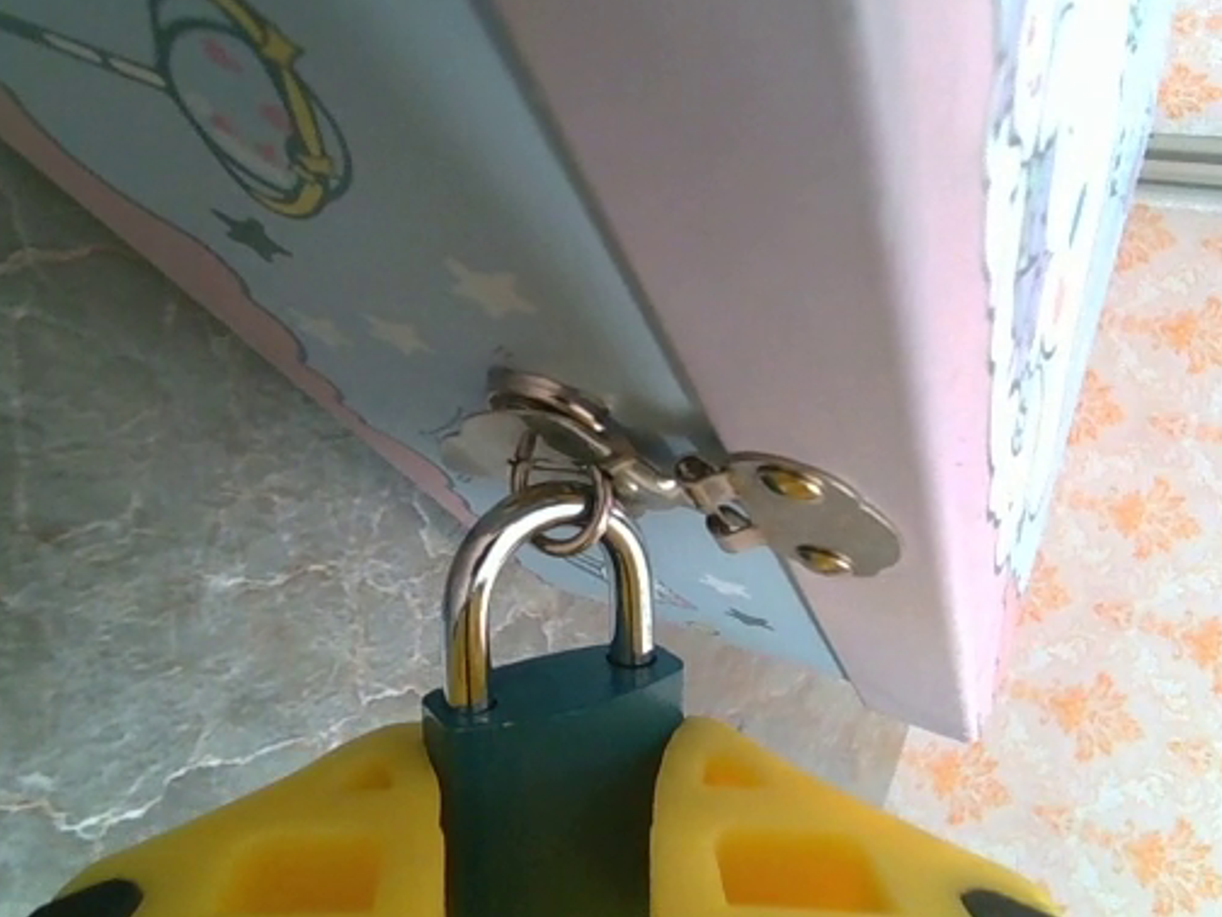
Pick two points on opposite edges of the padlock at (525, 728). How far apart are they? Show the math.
True span ≈ 2.3 cm
Endpoints: (424, 741), (679, 710)
Span in pixels = √((679 - 424)² + (741 - 710)²) = 257 px
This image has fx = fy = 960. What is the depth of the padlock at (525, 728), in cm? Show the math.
Depth = focal length · true span / span in pixels = 960 · 2.3 / 257 = 8.6 cm
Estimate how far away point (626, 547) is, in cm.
8.2
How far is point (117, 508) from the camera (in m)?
0.106
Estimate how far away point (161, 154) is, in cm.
6.4
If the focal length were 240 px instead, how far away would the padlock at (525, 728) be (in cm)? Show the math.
Depth = focal length · true span / span in pixels = 240 · 2.3 / 257 = 2.1 cm
